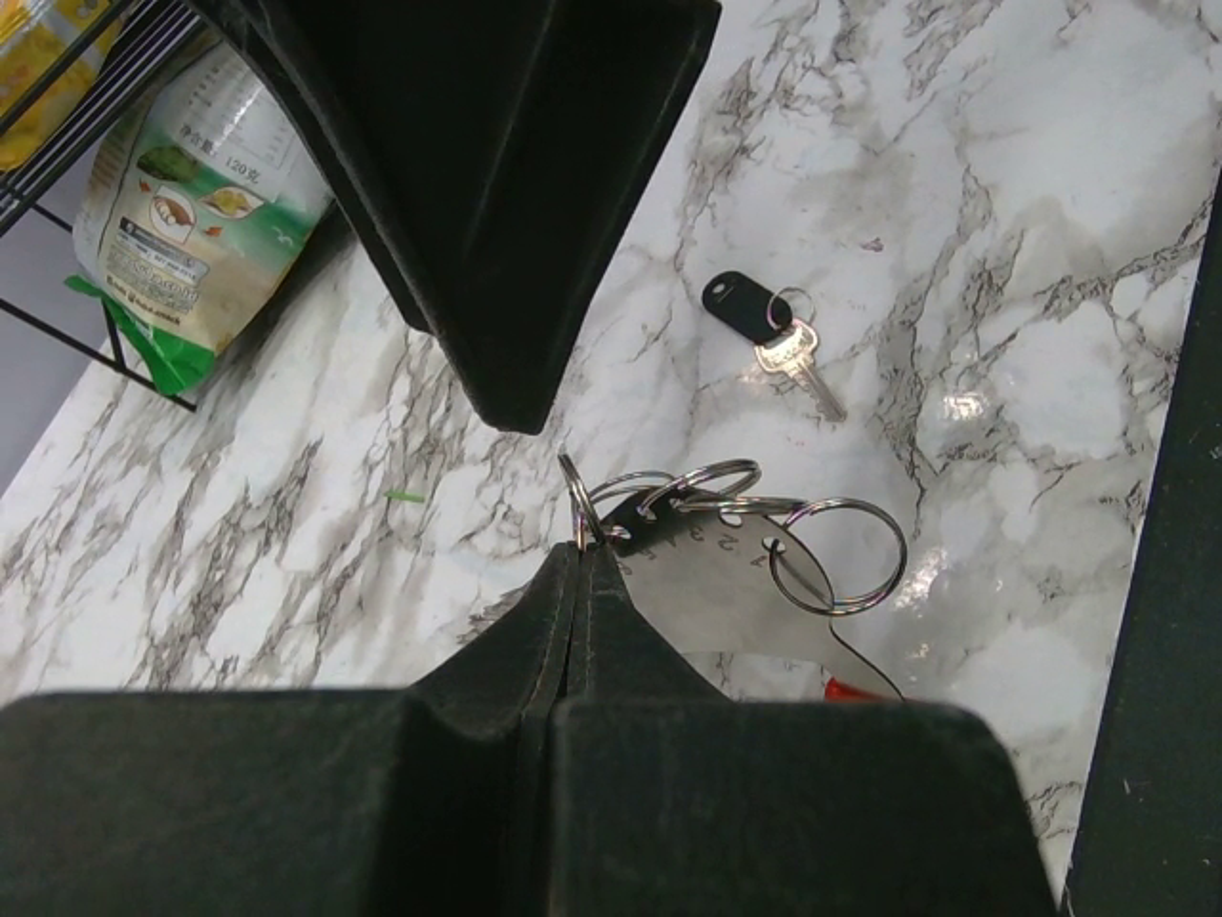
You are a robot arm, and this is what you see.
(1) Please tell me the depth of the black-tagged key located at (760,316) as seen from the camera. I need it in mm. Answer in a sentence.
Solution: The black-tagged key located at (760,316) appears at a camera distance of 309 millimeters.
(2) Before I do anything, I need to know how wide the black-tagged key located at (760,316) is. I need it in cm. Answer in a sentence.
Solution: To grasp the black-tagged key located at (760,316), the gripper must open about 2.2 centimeters.
